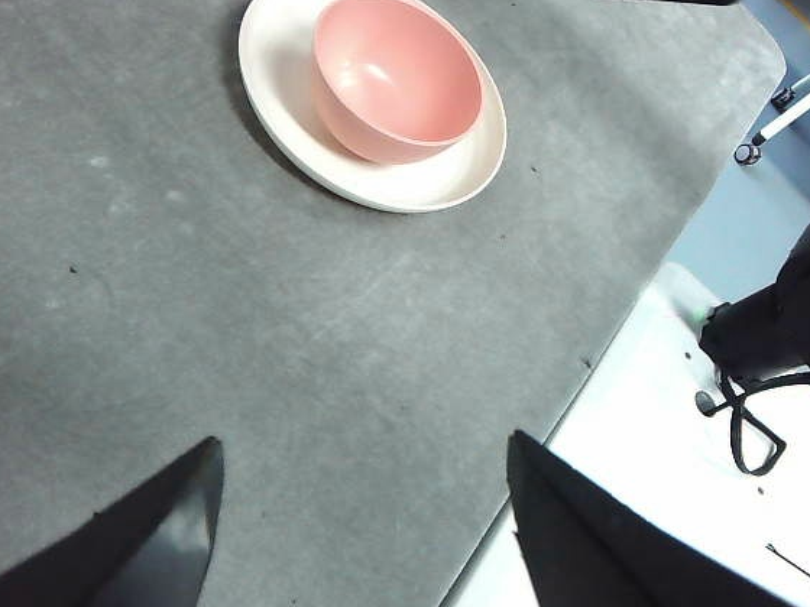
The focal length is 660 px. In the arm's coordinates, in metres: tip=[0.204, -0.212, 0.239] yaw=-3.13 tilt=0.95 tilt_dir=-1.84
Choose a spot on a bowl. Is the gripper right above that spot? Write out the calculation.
Bowl: at (395, 77)
Spot straight below the gripper: (199, 596)
Error right in the picture ≈ 0.093 m
Error up in the picture ≈ 0.346 m
Picture right, in the arm's axes = (cos(yaw), sin(yaw)) = (cos(-3.13), sin(-3.13)) = (-1.000, -0.012)
Picture up, in the arm's axes = (-sin(yaw), cos(yaw)) = (0.012, -1.000)
Move = error right * picture right + error up * picture up = 0.093 * (-1.000, -0.012) + 0.346 * (0.012, -1.000) = (-0.089, -0.347) m
Target = tip + move = (0.204, -0.212) + (-0.089, -0.347) = (0.115, -0.559) m
Length of the move = sqrt((-0.089)^2 + (-0.347)^2) = 0.358 m
Lined up (within 0.02 m)? 0.358 >= 0.02, so no
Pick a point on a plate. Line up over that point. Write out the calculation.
Plate: at (274, 65)
Spot straight below the gripper: (199, 596)
Error right in the picture ≈ 0.006 m
Error up in the picture ≈ 0.330 m
Picture right, in the arm's axes = (cos(yaw), sin(yaw)) = (cos(-3.13), sin(-3.13)) = (-1.000, -0.012)
Picture up, in the arm's axes = (-sin(yaw), cos(yaw)) = (0.012, -1.000)
Move = error right * picture right + error up * picture up = 0.006 * (-1.000, -0.012) + 0.330 * (0.012, -1.000) = (-0.002, -0.330) m
Target = tip + move = (0.204, -0.212) + (-0.002, -0.330) = (0.202, -0.542) m
Length of the move = sqrt((-0.002)^2 + (-0.330)^2) = 0.330 m
Lined up to begin with (within 0.02 m)? 0.330 >= 0.02, so no
